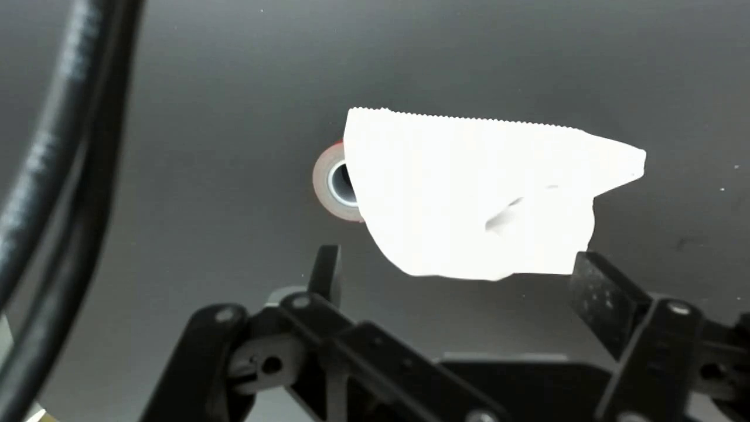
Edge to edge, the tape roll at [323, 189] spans 2.4 cm.
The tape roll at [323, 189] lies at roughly 27.8 cm from the camera.
